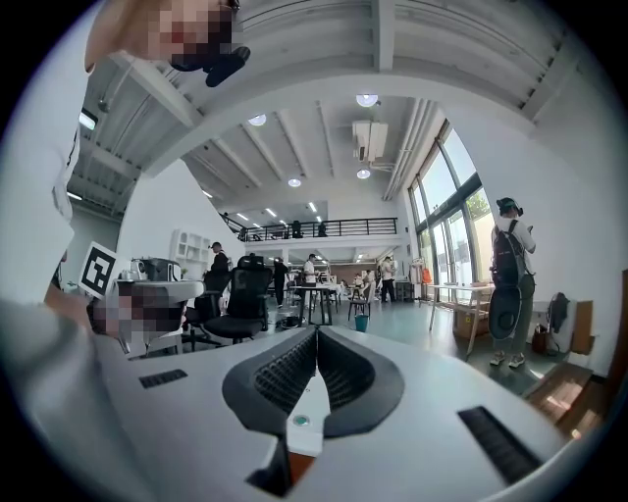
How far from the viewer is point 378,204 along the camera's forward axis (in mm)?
7250

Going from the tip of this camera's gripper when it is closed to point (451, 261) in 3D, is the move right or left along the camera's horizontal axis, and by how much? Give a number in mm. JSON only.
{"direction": "right", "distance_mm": 3734}

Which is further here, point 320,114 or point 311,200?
point 311,200

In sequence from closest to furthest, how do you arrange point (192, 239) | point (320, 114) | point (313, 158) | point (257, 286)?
point (257, 286)
point (192, 239)
point (320, 114)
point (313, 158)

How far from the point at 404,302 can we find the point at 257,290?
18.427ft

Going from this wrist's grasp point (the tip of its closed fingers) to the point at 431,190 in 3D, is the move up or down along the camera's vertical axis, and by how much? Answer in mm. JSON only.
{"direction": "up", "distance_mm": 2071}

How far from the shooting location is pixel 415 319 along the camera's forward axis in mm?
2891

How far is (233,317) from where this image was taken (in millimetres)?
1484

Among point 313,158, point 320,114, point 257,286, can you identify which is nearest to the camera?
point 257,286

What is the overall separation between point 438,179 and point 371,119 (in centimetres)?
300.0

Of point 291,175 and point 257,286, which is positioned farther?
point 291,175

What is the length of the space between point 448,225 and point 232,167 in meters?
9.29

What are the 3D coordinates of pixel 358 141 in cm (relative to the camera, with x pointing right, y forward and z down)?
(141.0, 429.1, -370.2)

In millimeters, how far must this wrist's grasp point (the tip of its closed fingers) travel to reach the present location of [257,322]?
1617

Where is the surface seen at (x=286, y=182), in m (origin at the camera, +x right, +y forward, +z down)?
(-1.793, 7.935, -3.840)

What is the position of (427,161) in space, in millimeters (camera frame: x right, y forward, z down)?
(3826, 3973, -3086)

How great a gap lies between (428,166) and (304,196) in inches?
232.36

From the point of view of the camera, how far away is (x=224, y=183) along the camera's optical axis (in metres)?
7.34

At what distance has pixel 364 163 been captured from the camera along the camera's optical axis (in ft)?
20.89

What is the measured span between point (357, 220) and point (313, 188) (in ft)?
9.73

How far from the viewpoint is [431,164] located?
12.481 ft

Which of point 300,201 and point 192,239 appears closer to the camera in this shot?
point 192,239

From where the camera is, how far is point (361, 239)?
22.550ft

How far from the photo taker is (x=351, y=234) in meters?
7.28

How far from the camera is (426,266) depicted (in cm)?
469.5

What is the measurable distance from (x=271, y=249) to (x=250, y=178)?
400.6 cm

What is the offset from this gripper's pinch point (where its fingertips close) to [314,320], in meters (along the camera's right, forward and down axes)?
(-0.058, 3.079, 1.559)
